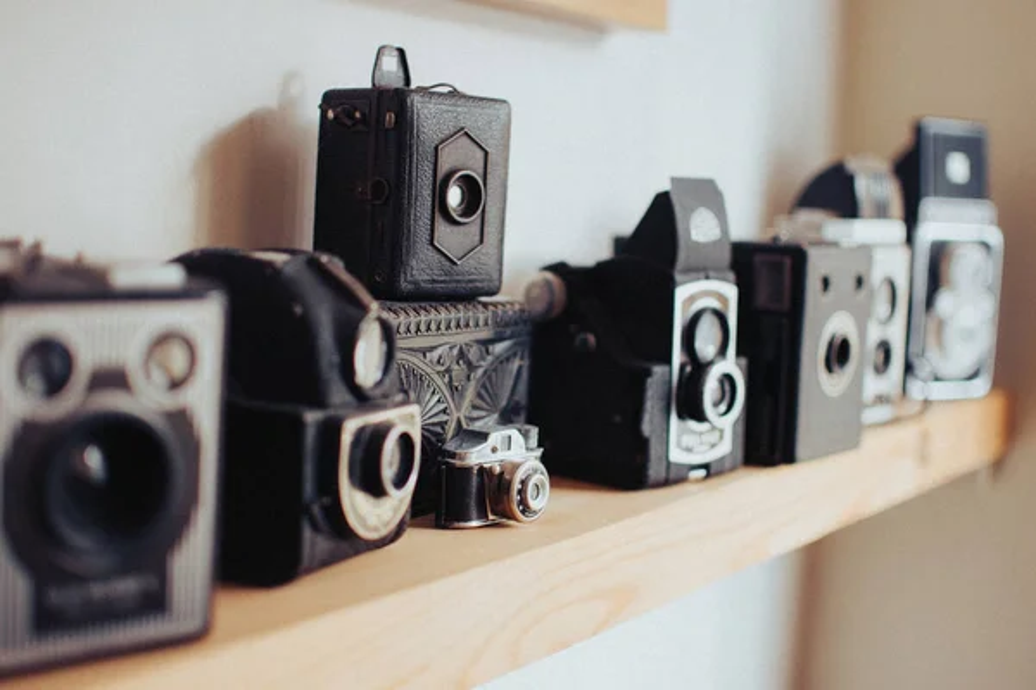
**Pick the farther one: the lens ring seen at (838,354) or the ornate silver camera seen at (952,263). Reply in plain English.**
From the camera's viewpoint, the farther of the lens ring seen at (838,354) and the ornate silver camera seen at (952,263) is the ornate silver camera.

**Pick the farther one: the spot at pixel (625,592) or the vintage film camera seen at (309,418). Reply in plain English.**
From the camera's viewpoint, the farther of the spot at pixel (625,592) and the vintage film camera seen at (309,418) is the spot at pixel (625,592).

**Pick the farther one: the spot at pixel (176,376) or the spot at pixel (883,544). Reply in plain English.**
From the camera's viewpoint, the farther of the spot at pixel (176,376) and the spot at pixel (883,544) is the spot at pixel (883,544).

